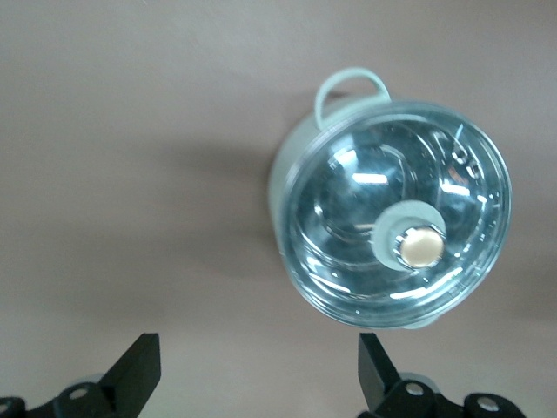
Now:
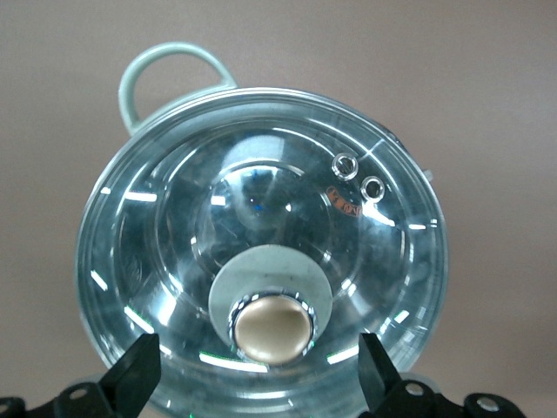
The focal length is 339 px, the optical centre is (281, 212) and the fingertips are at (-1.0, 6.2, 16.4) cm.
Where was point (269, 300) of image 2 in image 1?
[421, 229]
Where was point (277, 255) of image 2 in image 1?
[417, 205]
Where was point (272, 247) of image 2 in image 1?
[414, 201]
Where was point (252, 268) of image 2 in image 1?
[403, 213]
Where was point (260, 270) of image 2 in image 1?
[408, 214]
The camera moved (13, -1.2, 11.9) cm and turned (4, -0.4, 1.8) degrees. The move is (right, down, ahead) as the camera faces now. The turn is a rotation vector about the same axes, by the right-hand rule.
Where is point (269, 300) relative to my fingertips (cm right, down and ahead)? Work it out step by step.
Same point in image 1: (421, 229)
Lens distortion: small
Without the rotation = (421, 229) rotated by (-4, 0.4, -1.8) degrees = (425, 248)
Disparity in x = 425 - 269 = 156 px
Pixels from centre = 425 - 281 = 144 px
Depth = (focal length * move right - pixels from centre * move ahead) / disparity = (339 * 13 - 144 * 11.9) / 156 = (4407 - 1713.6) / 156 = 2693.4 / 156 = 17.3 cm
Right of the camera = (x - centre x) * depth / focal length = (269 - 281) * 17.3 / 339 = -0.6 cm
Down from the camera = (y - centre y) * depth / focal length = (300 - 212) * 17.3 / 339 = 4.5 cm
Offset = (right, down, depth) - fingertips = (-0.6, 4.5, 17.3) - (-1.0, 6.2, 16.4) = (0.4, -1.7, 0.9) cm
Between the fingers? maybe
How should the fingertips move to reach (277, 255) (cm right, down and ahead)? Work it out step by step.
Same point in image 1: (417, 205)
Lens distortion: small
Without the rotation = (417, 205) rotated by (-4, 0.4, -1.8) degrees = (420, 224)
Disparity in x = 420 - 277 = 143 px
Pixels from centre = 420 - 281 = 139 px
Depth = (focal length * move right - pixels from centre * move ahead) / disparity = (339 * 13 - 139 * 11.9) / 143 = (4407 - 1654.1) / 143 = 2752.9 / 143 = 19.3 cm
Right of the camera = (x - centre x) * depth / focal length = (277 - 281) * 19.3 / 339 = -0.2 cm
Down from the camera = (y - centre y) * depth / focal length = (255 - 212) * 19.3 / 339 = 2.4 cm
Offset = (right, down, depth) - fingertips = (-0.2, 2.4, 19.3) - (-1.0, 6.2, 16.4) = (0.8, -3.8, 2.9) cm
Between the fingers? no
